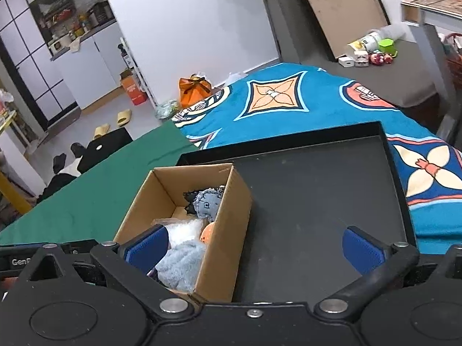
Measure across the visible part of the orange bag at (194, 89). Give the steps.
True span ≈ 19.4 cm
Edges: (180, 94), (211, 85)
Apparent span = √((211 - 180)² + (94 - 85)²) = 32 px
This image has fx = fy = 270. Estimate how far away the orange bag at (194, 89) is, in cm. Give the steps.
Distance = focal length · true span / apparent span = 270 · 19.4 / 32 = 163.7 cm
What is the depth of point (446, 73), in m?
0.497
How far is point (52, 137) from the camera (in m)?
2.489
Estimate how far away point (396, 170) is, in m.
0.377
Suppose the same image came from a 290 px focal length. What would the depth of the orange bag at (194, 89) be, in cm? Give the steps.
Distance = focal length · true span / apparent span = 290 · 19.4 / 32 = 175.8 cm
